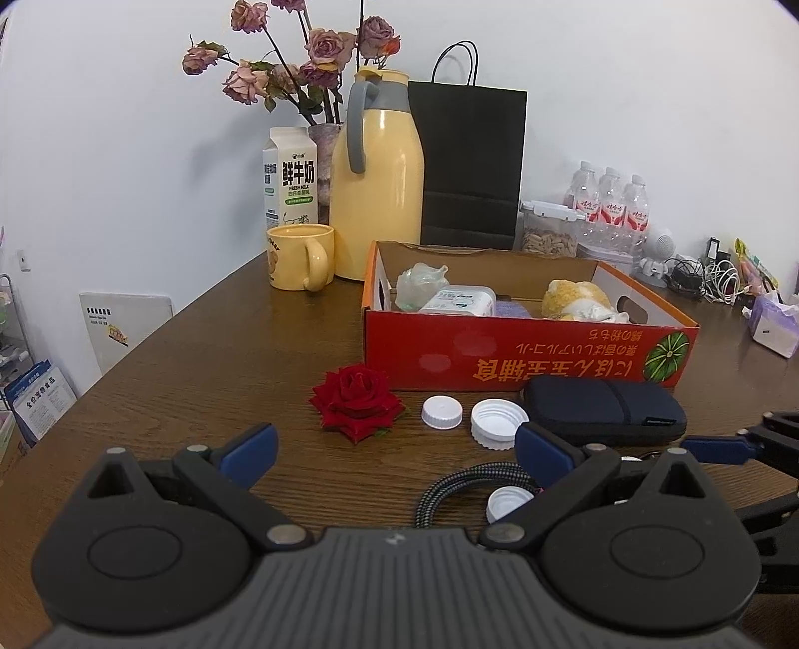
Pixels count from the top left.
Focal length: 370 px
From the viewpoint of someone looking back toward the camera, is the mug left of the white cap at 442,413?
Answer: no
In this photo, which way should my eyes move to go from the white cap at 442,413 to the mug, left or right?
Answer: left
